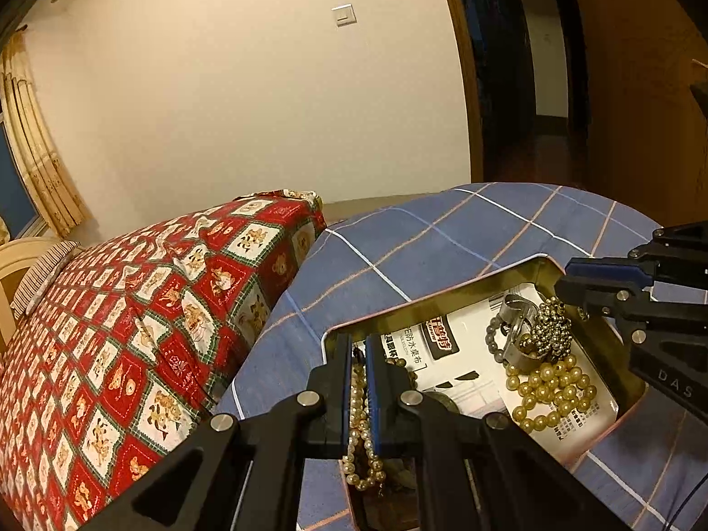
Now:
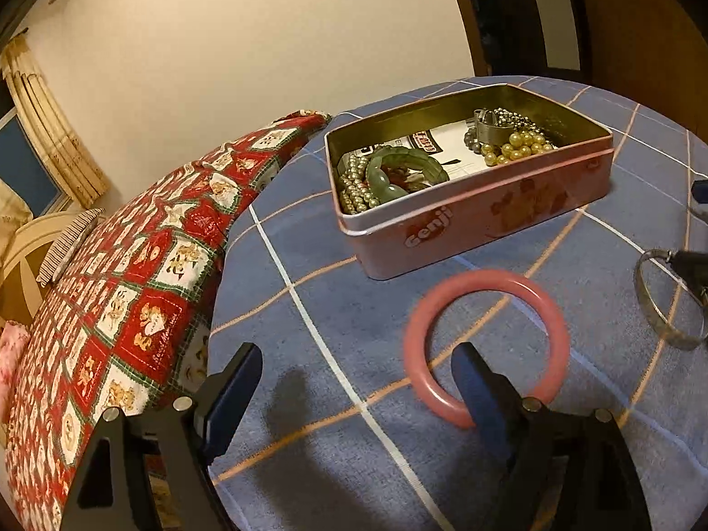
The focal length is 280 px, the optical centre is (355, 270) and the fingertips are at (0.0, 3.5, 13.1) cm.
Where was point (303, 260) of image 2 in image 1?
[311, 508]
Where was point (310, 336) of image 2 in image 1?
out of view
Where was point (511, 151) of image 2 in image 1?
[540, 385]
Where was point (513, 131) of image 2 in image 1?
[546, 361]
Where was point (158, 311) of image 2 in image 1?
[148, 470]
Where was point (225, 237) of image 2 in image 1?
[207, 395]
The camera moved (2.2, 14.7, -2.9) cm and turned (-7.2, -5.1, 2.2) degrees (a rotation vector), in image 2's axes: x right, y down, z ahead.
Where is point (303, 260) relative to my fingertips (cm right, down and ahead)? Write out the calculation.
In image 1: (311, 508)
Lens distortion: too large to triangulate
Depth by eye ≈ 18.7 cm
Right of the camera = (x - centre x) * depth / focal length = (303 - 355) * 18.7 / 280 = -3.5 cm
Down from the camera = (y - centre y) * depth / focal length = (260 - 270) * 18.7 / 280 = -0.7 cm
Offset = (right, down, depth) - fingertips = (-3.5, -0.7, 18.7) - (0.0, 3.5, 13.1) = (-3.5, -4.2, 5.6) cm
Between the fingers? no
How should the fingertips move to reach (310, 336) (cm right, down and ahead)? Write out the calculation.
In image 1: out of view, so can't triangulate
Depth by eye ≈ 14.4 cm
Right of the camera = (x - centre x) * depth / focal length = (310 - 355) * 14.4 / 280 = -2.3 cm
Down from the camera = (y - centre y) * depth / focal length = (336 - 270) * 14.4 / 280 = 3.4 cm
Offset = (right, down, depth) - fingertips = (-2.3, 3.4, 14.4) - (0.0, 3.5, 13.1) = (-2.3, -0.1, 1.3) cm
Between the fingers? maybe
